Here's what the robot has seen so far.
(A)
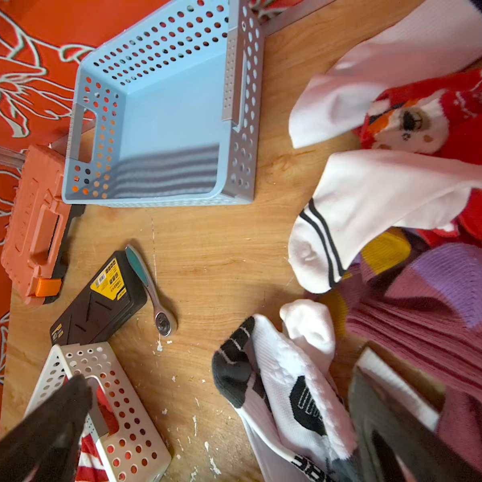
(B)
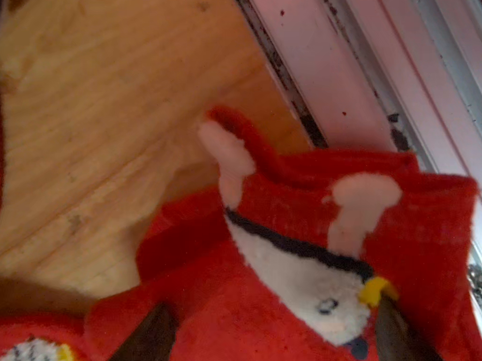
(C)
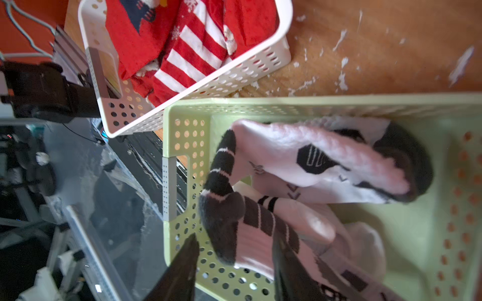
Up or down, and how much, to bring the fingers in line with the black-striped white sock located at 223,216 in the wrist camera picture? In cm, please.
Up by 0.2 centimeters.
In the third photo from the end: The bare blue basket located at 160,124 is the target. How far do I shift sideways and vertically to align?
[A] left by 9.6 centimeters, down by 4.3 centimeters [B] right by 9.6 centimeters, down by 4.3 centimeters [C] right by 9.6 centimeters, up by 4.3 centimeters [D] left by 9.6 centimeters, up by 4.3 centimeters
[D] left by 9.6 centimeters, up by 4.3 centimeters
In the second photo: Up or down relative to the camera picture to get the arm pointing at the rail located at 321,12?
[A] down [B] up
[B] up
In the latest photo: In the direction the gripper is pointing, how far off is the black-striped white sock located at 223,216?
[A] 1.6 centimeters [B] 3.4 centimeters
[A] 1.6 centimeters
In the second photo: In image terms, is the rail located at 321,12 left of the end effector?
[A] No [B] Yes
[A] No
